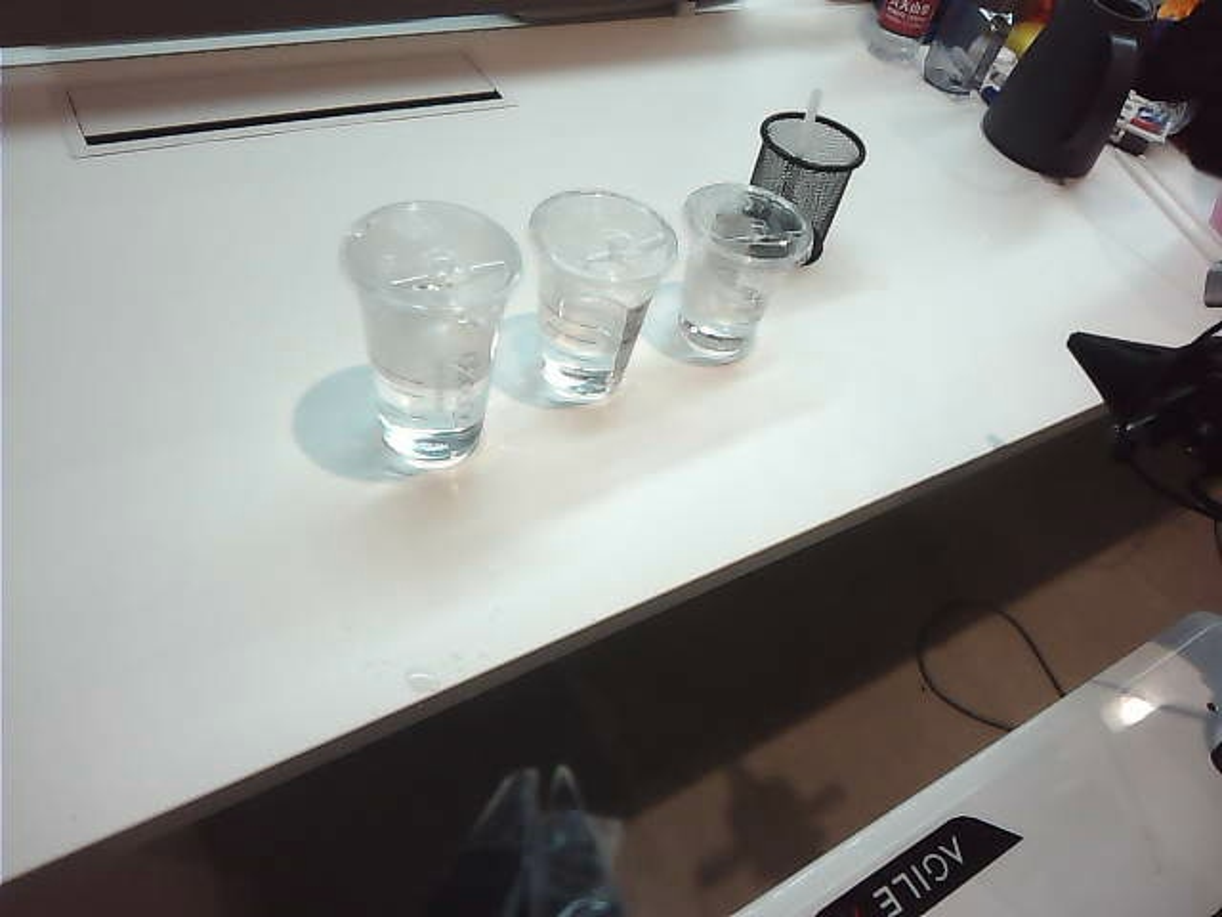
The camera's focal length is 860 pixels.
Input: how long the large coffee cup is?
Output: Approximately 158 millimeters
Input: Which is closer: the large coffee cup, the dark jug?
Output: The large coffee cup
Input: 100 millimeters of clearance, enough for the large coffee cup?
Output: Yep
